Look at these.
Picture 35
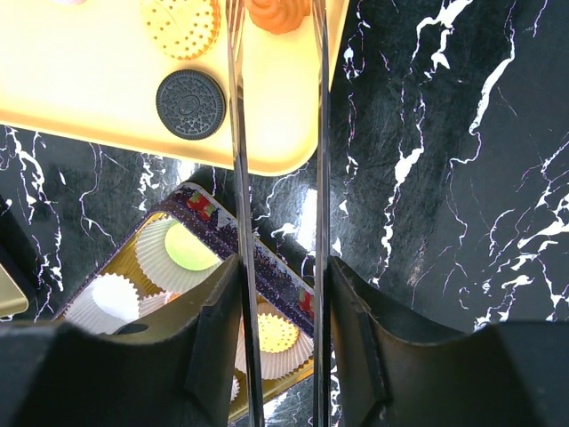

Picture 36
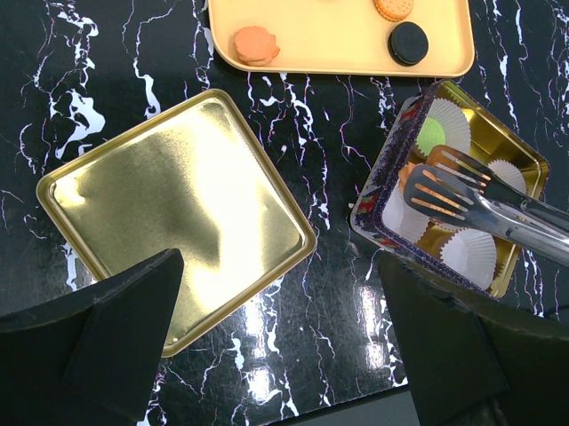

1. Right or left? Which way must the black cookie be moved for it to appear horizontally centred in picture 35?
right
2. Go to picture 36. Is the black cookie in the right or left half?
right
